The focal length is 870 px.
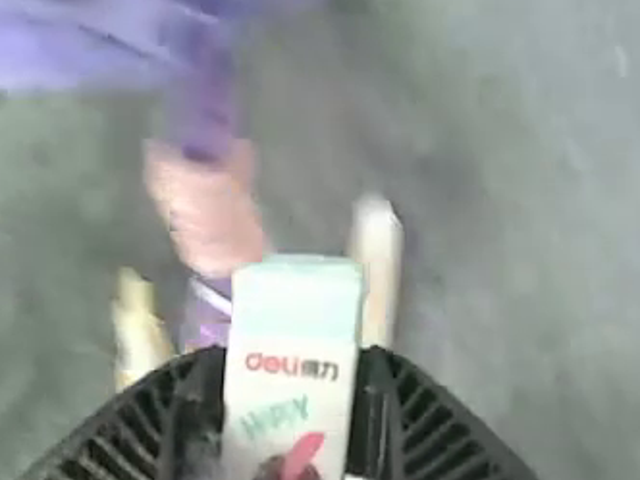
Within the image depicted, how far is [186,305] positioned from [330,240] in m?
0.048

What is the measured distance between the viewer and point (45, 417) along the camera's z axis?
0.822ft

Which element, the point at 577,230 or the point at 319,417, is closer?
the point at 319,417

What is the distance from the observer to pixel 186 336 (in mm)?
258

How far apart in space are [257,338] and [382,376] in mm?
20

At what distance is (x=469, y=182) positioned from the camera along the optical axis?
277 millimetres

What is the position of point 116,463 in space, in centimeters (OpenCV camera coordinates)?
(-2.4, 2.7, 10.6)

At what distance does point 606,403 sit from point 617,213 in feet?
0.202

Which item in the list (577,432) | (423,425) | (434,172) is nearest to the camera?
(423,425)

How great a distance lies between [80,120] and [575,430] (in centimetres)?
18.3

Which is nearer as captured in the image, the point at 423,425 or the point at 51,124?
the point at 423,425

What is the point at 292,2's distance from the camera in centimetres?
30.6

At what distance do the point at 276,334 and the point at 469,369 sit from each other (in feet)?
0.447

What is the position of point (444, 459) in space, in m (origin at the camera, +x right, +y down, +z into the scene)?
(0.016, 0.028, 0.109)

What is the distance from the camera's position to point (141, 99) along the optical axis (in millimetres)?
292

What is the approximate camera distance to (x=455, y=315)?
25.9 centimetres

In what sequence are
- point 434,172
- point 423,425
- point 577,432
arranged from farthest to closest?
point 434,172 → point 577,432 → point 423,425

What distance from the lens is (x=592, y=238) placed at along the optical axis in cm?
26.8

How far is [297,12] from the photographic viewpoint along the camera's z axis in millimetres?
304

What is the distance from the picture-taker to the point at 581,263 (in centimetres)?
26.5

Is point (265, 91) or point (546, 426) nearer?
point (546, 426)

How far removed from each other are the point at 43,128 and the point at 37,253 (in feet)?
0.146

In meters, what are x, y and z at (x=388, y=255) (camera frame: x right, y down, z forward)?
(0.021, 0.005, 0.265)
